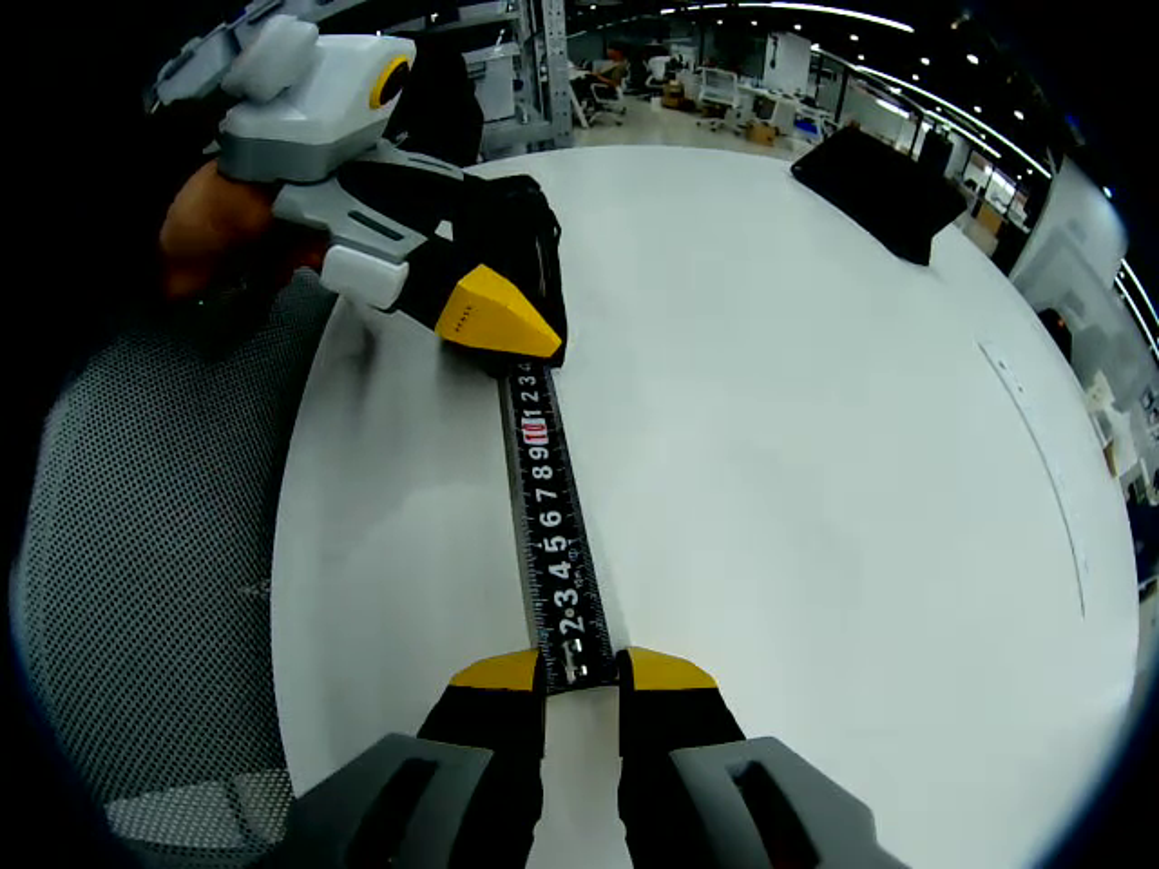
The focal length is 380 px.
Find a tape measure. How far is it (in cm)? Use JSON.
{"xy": [562, 587], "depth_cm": 11.5}
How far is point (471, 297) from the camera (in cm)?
12.7
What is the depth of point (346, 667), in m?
0.121
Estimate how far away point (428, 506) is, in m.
0.157
